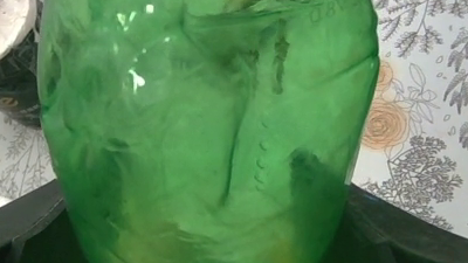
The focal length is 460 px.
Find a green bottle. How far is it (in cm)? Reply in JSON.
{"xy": [208, 55], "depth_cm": 6.4}
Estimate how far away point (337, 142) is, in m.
0.078
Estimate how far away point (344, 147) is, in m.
0.080
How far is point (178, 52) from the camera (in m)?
0.064
